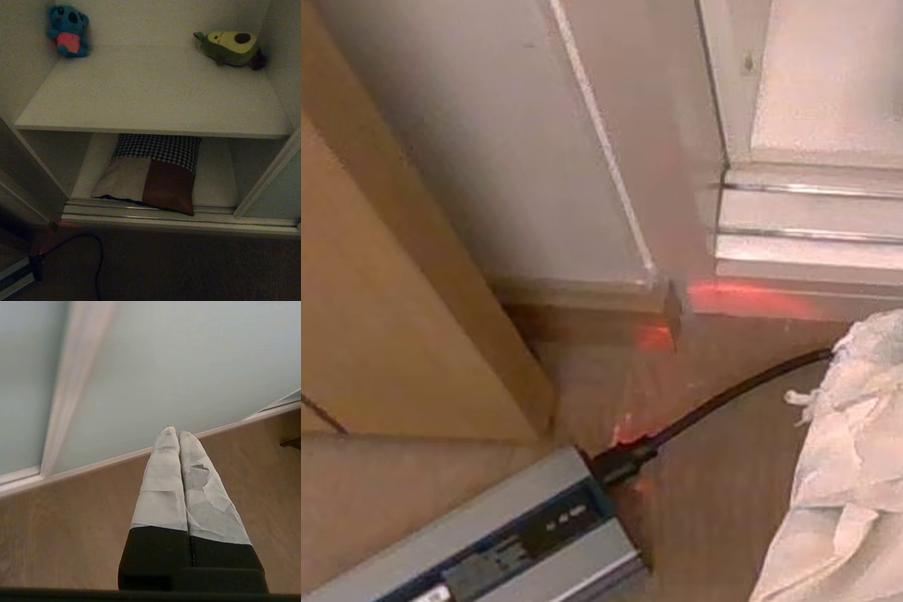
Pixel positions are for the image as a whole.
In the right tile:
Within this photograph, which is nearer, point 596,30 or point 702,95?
point 596,30

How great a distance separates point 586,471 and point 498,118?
24.4cm

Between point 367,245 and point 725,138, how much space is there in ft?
1.102

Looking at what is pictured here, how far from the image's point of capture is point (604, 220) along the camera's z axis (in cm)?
70.0

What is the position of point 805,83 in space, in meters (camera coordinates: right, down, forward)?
(0.165, -0.177, 0.814)

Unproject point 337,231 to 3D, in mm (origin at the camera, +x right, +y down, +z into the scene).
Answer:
(-127, -33, 536)

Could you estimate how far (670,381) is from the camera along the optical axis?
0.785m

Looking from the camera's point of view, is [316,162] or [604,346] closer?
[316,162]

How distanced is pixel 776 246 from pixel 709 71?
0.441 feet

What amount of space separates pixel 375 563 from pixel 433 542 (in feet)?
0.131

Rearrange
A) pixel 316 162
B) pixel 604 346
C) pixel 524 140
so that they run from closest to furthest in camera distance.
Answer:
pixel 316 162, pixel 524 140, pixel 604 346

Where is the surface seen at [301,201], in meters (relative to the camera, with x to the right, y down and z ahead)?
(-0.137, -0.045, 0.515)

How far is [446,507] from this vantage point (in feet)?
2.527

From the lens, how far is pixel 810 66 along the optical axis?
822 mm

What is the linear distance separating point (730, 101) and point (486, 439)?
31.4 cm

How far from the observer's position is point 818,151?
0.778 meters

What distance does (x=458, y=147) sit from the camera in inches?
25.56

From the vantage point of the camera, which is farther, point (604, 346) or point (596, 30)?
point (604, 346)

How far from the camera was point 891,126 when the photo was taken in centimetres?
77.6

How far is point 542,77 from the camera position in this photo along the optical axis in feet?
1.910

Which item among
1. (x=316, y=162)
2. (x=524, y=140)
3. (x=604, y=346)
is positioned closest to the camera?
(x=316, y=162)

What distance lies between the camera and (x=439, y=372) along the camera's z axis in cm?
67.3

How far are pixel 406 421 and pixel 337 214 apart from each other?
27.0 centimetres
